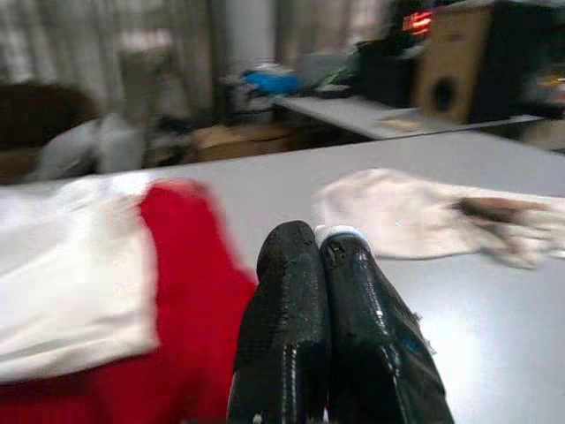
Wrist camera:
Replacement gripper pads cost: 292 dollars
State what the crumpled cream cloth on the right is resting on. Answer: The cream cloth is on the pale grey table.
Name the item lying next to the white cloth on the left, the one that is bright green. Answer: It's a red cloth, not green.
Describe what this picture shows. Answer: A black gripper points over a pale table with red, white and cream cloths on it, with a cluttered room blurred in the background.
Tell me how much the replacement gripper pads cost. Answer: The replacement gripper pads cost 292 dollars.
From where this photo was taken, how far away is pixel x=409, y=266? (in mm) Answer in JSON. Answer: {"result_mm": 433}
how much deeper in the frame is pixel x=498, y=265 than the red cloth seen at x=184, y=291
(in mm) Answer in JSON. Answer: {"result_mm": 153}
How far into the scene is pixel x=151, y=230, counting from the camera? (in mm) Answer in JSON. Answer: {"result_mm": 337}
